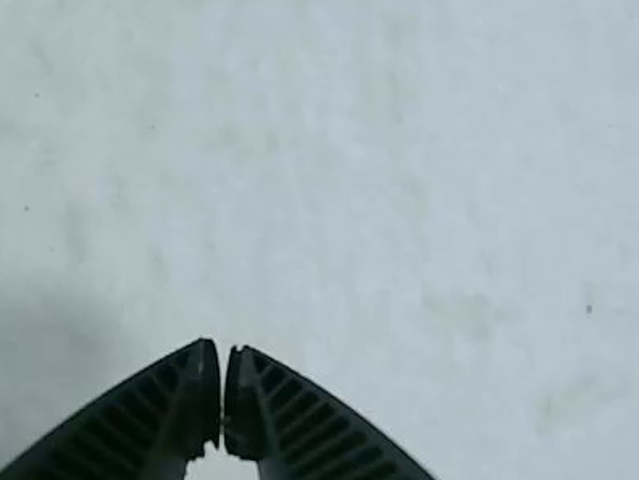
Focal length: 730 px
The spot at x=113, y=34 and the spot at x=178, y=26: distance? (Unit: centimetres) Round it.
2 cm.

Estimate how far from the lens the spot at x=178, y=26 is.
A. 19 cm B. 38 cm
A

Distance of the spot at x=596, y=322 from the lens?
A. 38 cm B. 24 cm C. 10 cm D. 15 cm
B

Is the spot at x=444, y=207 more distant from the camera than 50 cm?
A. Yes B. No
B

Estimate the camera's range to the spot at x=371, y=264.
A. 13 cm B. 21 cm
B

